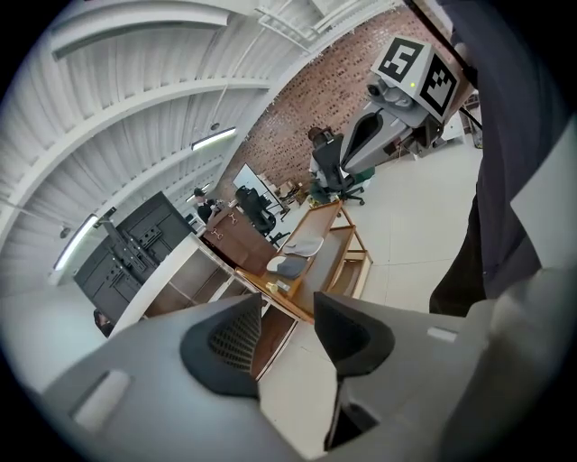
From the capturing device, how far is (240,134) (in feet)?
11.321

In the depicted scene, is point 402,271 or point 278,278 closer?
point 278,278

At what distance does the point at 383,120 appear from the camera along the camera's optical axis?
0.123m

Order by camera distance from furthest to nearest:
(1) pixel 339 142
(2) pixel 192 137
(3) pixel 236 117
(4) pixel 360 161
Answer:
(3) pixel 236 117 → (2) pixel 192 137 → (1) pixel 339 142 → (4) pixel 360 161

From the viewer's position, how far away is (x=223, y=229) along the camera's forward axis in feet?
2.239

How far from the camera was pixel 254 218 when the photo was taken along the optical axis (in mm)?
2051

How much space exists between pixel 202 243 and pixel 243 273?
252 mm

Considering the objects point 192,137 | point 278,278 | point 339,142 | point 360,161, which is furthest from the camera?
point 192,137

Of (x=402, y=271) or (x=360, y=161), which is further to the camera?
(x=402, y=271)

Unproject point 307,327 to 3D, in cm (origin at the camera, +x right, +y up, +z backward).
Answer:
(14.6, -79.0, -96.1)

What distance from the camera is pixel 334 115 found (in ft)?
7.285

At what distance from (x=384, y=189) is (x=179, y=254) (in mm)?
2371

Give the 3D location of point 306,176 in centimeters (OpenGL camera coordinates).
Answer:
(46.3, 144.5, -351.1)

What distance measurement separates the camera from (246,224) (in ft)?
2.572

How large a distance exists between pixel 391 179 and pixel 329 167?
3.700 feet

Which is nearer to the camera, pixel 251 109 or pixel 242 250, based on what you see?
pixel 242 250

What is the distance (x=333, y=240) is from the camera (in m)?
0.897

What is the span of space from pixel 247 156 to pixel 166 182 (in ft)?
8.382

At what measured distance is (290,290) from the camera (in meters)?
0.507

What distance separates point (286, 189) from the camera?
11.824 feet

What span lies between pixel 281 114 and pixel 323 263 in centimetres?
355.1

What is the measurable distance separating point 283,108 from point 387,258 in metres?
3.607

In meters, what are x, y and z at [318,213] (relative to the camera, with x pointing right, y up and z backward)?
(0.190, 0.108, -0.878)
